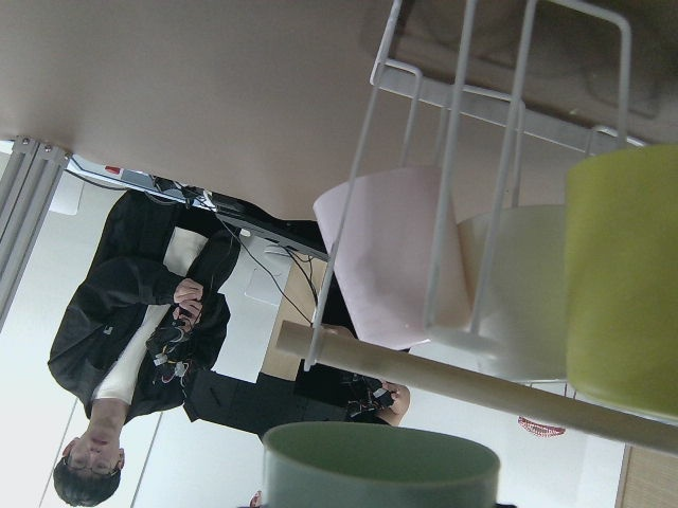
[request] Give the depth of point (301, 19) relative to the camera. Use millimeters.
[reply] 276 millimeters
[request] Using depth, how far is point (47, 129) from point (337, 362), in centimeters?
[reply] 60.4 centimeters
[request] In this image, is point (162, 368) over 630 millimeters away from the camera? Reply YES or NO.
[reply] YES
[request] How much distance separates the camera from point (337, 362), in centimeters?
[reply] 19.7 centimeters
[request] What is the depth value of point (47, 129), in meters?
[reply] 0.626 meters
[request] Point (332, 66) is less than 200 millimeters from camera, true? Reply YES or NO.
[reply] NO
